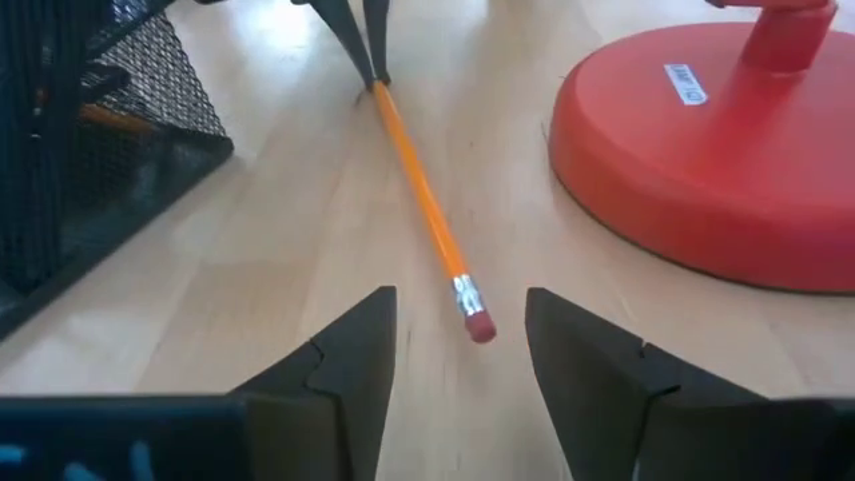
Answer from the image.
the orange pencil @ column 429, row 213 vertical offset from gripper line, gripper frame = 8 millimeters up
sideways move to the orange pencil @ column 429, row 213 = 10 millimeters to the left
TCP to the orange pencil @ column 429, row 213 along tool axis = 63 millimeters
